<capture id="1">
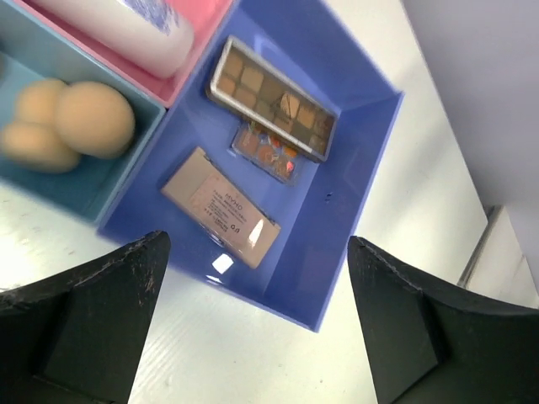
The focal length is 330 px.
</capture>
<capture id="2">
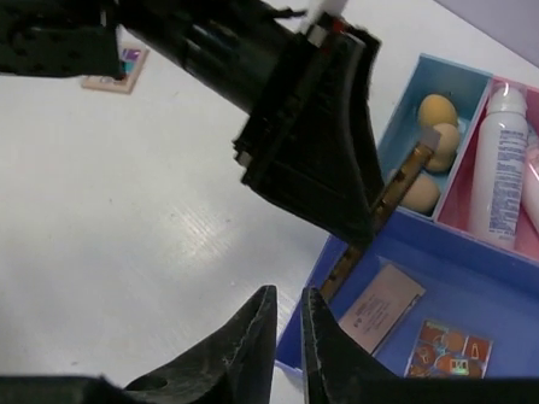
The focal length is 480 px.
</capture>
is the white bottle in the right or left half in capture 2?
Right
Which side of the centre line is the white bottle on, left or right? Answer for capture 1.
Left
